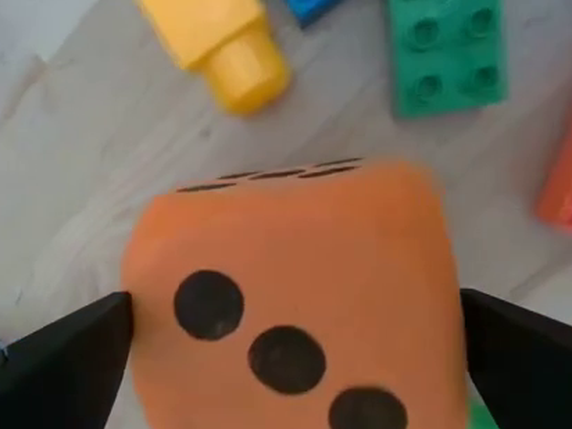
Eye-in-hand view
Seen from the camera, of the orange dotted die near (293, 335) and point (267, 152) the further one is point (267, 152).
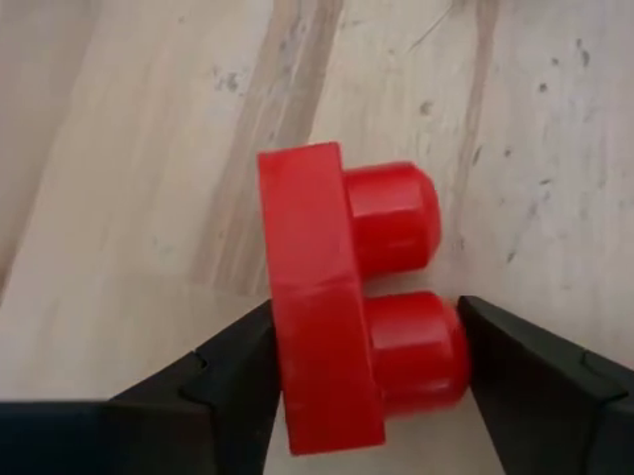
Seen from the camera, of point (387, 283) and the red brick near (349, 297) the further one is point (387, 283).
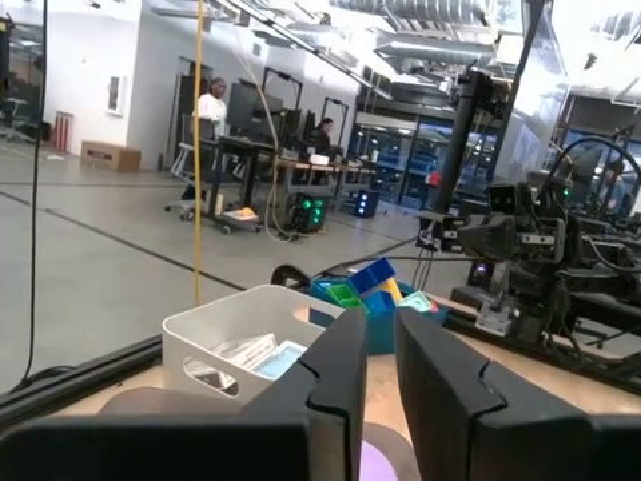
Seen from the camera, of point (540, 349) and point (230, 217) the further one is point (230, 217).
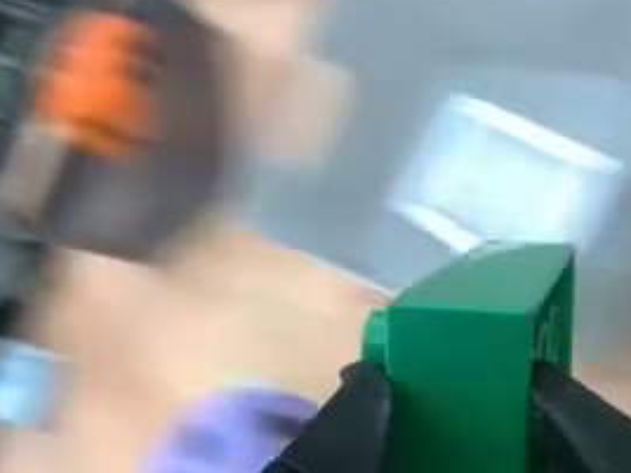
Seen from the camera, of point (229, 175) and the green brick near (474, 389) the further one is point (229, 175).
